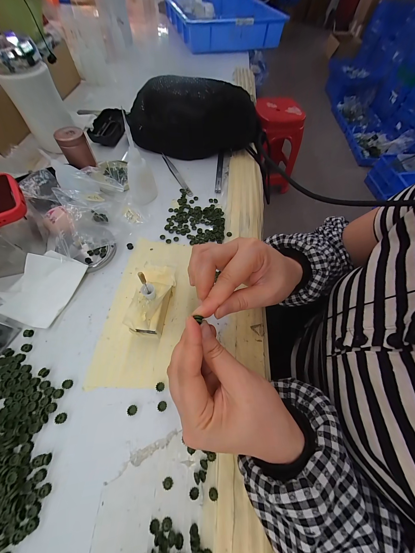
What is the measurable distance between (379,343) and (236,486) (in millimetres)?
182

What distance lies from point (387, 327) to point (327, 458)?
0.407 ft

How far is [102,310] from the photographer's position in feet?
0.82

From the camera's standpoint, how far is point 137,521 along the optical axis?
0.544 ft

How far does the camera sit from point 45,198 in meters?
0.30

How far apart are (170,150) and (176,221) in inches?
7.03

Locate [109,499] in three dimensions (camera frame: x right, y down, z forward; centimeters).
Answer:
(-8.5, 19.3, 17.1)

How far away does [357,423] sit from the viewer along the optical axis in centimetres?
17.6

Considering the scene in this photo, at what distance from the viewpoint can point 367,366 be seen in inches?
7.23

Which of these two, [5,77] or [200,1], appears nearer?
[5,77]

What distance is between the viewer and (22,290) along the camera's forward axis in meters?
0.24

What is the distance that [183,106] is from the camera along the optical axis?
0.35m

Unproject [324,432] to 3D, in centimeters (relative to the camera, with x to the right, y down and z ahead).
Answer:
(9.2, 12.3, 15.5)

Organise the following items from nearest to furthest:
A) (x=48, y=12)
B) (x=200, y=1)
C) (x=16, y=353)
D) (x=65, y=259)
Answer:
(x=16, y=353) < (x=65, y=259) < (x=48, y=12) < (x=200, y=1)

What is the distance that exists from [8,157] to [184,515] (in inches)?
23.87

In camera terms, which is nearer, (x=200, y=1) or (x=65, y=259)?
(x=65, y=259)

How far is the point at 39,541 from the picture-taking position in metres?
0.16

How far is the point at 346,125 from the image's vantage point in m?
2.01

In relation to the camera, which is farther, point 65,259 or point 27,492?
point 65,259

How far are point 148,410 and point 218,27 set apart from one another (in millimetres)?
1099

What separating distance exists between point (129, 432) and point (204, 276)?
170mm

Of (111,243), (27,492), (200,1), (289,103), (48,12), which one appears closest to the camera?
(27,492)

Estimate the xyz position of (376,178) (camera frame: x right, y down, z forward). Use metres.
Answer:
(1.293, -0.752, 1.509)
